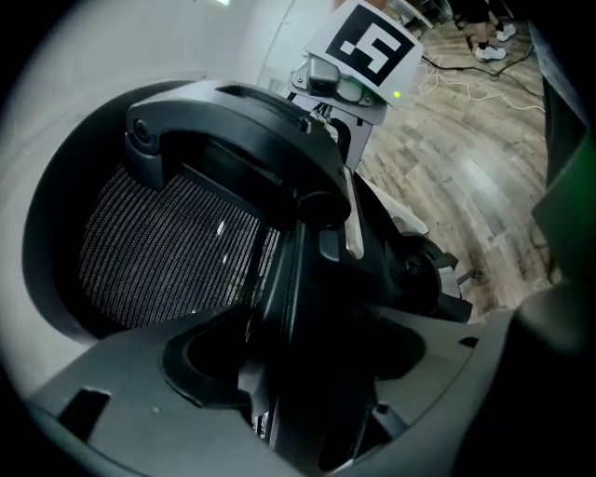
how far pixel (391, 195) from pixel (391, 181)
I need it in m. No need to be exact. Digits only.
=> 0.2
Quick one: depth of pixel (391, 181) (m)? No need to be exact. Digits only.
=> 1.6
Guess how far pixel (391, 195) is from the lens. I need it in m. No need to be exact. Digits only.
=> 1.5
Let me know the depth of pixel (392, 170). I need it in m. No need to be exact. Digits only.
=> 1.6
